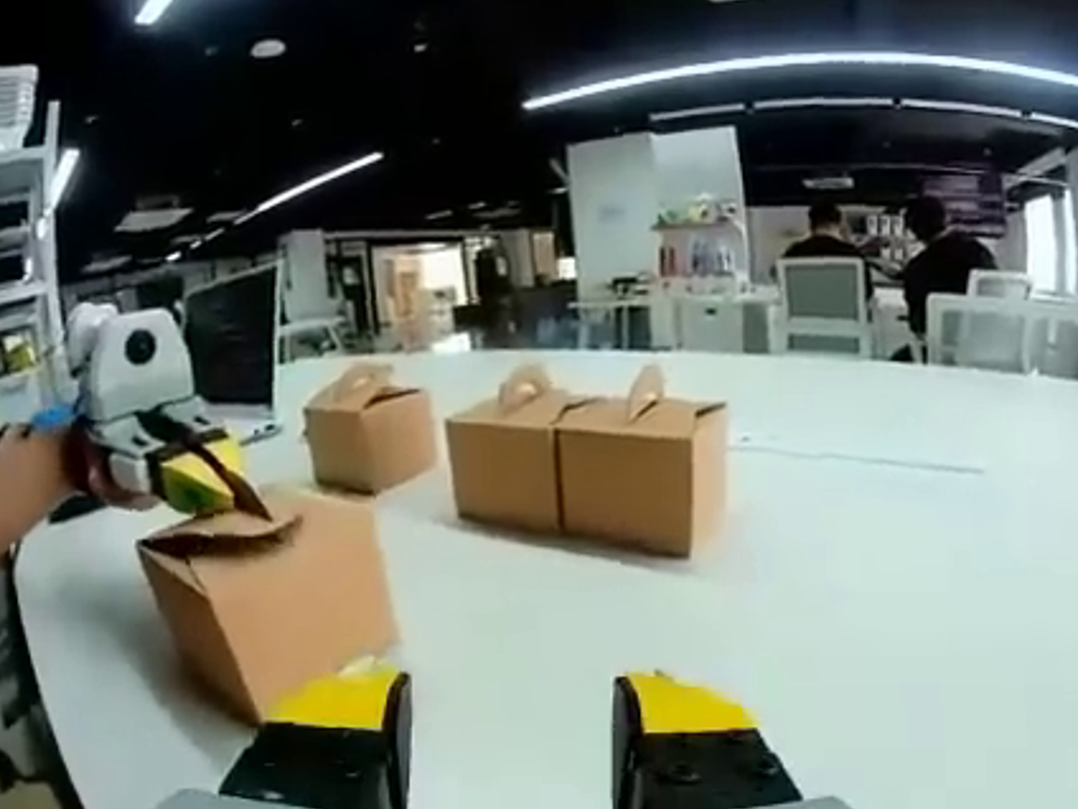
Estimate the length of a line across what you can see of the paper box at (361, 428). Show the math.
Real size: about 12.6 cm
Edge pixels: (309, 436), (430, 419)
Apparent size = sqrt((430 - 309)^2 + (436 - 419)^2) = 122 px
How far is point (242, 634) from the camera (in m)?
0.197
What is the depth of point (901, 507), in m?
0.342
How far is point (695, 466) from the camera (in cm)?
31.7
